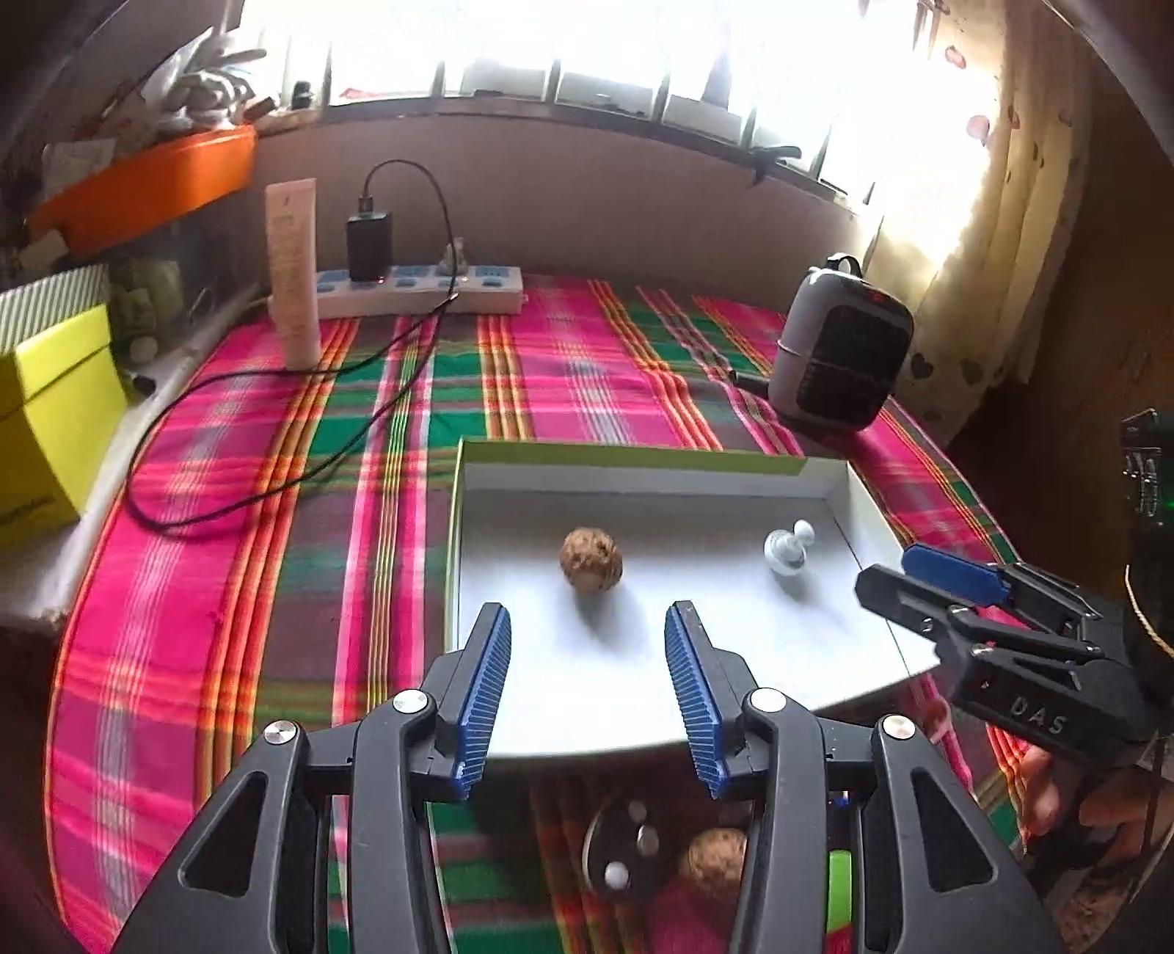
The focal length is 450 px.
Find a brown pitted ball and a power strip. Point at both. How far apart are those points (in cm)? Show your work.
Brown pitted ball: at (588, 558), depth: about 18.8 cm
Power strip: at (413, 289), depth: about 36.0 cm
Offset in the image plane: about 26.8 cm
Depth offset = 36.0 - 18.8 = 17.2 cm
Total distance = sqrt(offset in the image plane^2 + depth offset^2) = sqrt(26.8^2 + 17.2^2) = 31.8 cm
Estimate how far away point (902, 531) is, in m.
0.278
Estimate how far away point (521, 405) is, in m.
0.296
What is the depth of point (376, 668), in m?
0.160
